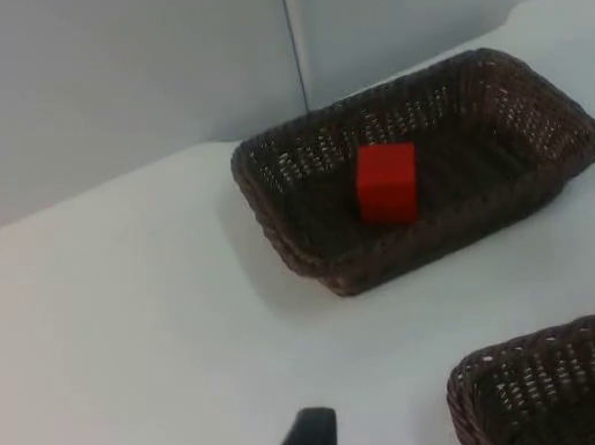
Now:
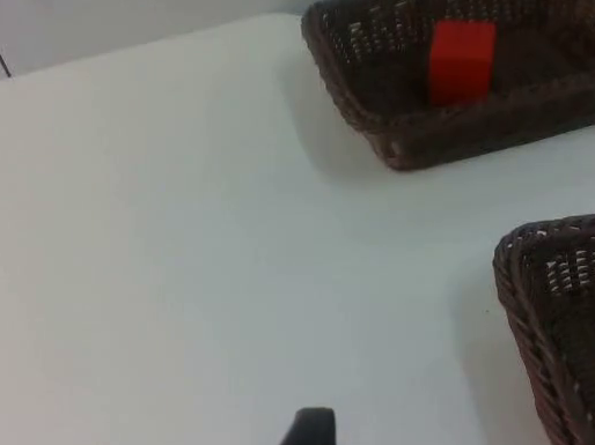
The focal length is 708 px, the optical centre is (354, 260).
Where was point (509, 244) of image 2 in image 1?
[460, 375]
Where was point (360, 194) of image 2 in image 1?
[312, 326]
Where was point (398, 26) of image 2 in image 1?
[324, 149]
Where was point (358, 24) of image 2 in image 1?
[285, 155]
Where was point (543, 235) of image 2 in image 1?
[489, 361]
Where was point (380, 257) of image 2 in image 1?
[340, 391]
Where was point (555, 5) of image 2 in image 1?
[466, 105]
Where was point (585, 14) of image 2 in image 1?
[495, 111]
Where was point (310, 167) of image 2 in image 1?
[260, 303]
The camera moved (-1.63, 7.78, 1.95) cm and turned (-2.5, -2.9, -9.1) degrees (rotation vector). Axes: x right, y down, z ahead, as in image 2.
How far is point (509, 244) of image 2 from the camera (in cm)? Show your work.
In image 1: (460, 375)
Lens distortion: small
Corrected for the turn = (460, 375) rotated by (2.5, 2.9, 9.1) degrees = (479, 363)
Shift in y = 363 − 244 = 119 px
Pixels from centre = 363 − 260 = 103 px
Depth = (focal length × move down − pixels from centre × move ahead) / shift = (708 × 7.78 − 103 × 1.95) / 119 = (5508.24 − 200.85) / 119 = 5307.39 / 119 = 44.6 cm
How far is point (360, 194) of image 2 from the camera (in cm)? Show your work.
In image 1: (312, 326)
Lens distortion: small
Corrected for the turn = (312, 326) rotated by (2.5, 2.9, 9.1) degrees = (340, 290)
Shift in y = 290 − 194 = 96 px
Pixels from centre = 290 − 260 = 30 px
Depth = (focal length × move down − pixels from centre × move ahead) / shift = (708 × 7.78 − 30 × 1.95) / 96 = (5508.24 − 58.5) / 96 = 5449.74 / 96 = 56.8 cm
